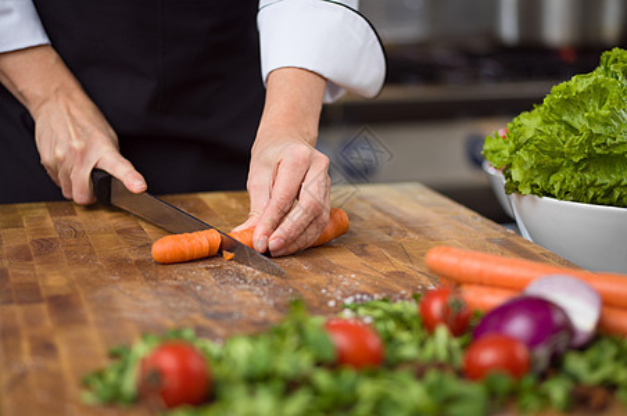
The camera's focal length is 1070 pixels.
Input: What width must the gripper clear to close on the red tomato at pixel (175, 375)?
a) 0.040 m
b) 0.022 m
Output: a
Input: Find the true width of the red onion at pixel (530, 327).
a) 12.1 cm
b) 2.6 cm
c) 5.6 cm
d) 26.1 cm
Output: c
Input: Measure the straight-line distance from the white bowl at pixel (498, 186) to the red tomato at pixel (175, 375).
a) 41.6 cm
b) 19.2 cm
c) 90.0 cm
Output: a
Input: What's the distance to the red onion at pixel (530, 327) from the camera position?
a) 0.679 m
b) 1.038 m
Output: a
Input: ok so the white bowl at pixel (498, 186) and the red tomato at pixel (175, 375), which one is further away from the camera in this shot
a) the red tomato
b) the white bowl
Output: b
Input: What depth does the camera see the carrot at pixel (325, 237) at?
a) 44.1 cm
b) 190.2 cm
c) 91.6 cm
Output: c
